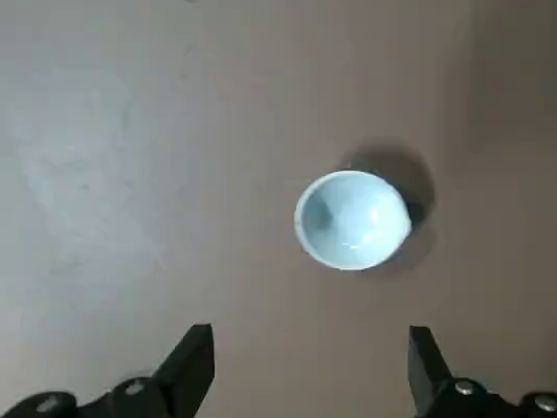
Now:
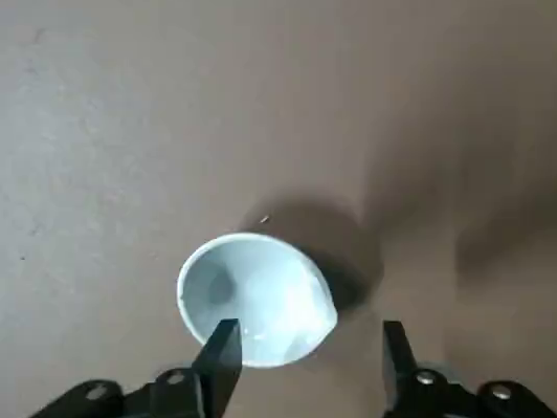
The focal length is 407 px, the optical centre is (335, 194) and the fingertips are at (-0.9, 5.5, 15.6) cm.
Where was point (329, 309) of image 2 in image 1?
[406, 222]
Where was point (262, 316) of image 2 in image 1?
[359, 231]
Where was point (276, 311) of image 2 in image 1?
[369, 226]
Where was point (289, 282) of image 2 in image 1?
[379, 204]
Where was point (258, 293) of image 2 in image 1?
[356, 214]
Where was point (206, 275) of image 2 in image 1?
[319, 203]
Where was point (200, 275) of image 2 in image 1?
[316, 202]
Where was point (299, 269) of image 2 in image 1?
[387, 192]
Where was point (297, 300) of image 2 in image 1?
[385, 216]
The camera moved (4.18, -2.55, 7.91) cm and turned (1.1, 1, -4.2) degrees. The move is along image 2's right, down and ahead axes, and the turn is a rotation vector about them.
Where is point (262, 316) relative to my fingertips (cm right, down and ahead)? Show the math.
In image 1: (359, 231)
Lens distortion: small
Without the rotation = (359, 231) rotated by (-1.1, -1, 4.2) degrees = (349, 240)
Disparity in x = 349 - 262 = 87 px
Pixels from centre = 349 - 335 = 14 px
Depth = (focal length * move right - pixels from centre * move ahead) / disparity = (407 * 4.18 - 14 * 7.91) / 87 = (1701.26 - 110.74) / 87 = 1590.52 / 87 = 18.3 cm
Right of the camera = (x - centre x) * depth / focal length = (262 - 335) * 18.3 / 407 = -3.3 cm
Down from the camera = (y - centre y) * depth / focal length = (316 - 194) * 18.3 / 407 = 5.5 cm
Offset = (right, down, depth) - fingertips = (-3.3, 5.5, 18.3) - (-0.9, 5.5, 15.6) = (-2.4, 0.0, 2.7) cm
Is that point where the fingertips would close? no
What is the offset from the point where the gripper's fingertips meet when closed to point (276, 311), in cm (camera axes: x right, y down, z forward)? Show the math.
In image 1: (369, 226)
Lens distortion: small
Without the rotation = (369, 226) rotated by (-1.1, -1, 4.2) degrees = (359, 236)
Disparity in x = 359 - 276 = 83 px
Pixels from centre = 359 - 335 = 24 px
Depth = (focal length * move right - pixels from centre * move ahead) / disparity = (407 * 4.18 - 24 * 7.91) / 83 = (1701.26 - 189.84) / 83 = 1511.42 / 83 = 18.2 cm
Right of the camera = (x - centre x) * depth / focal length = (276 - 335) * 18.2 / 407 = -2.6 cm
Down from the camera = (y - centre y) * depth / focal length = (311 - 194) * 18.2 / 407 = 5.2 cm
Offset = (right, down, depth) - fingertips = (-2.6, 5.2, 18.2) - (-0.9, 5.5, 15.6) = (-1.7, -0.3, 2.6) cm
Is that point where the fingertips would close? no
